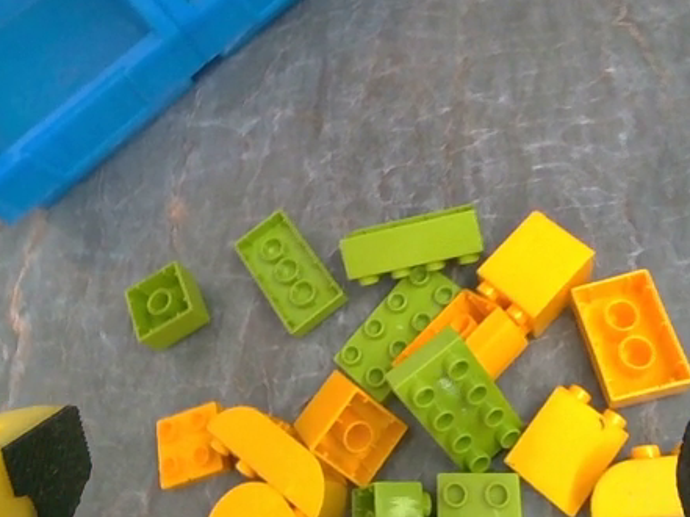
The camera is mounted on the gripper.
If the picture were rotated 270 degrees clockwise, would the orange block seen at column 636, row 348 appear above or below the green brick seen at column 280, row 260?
Above
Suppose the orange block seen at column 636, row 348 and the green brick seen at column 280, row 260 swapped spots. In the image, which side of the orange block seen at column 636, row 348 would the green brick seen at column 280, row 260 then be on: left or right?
Right
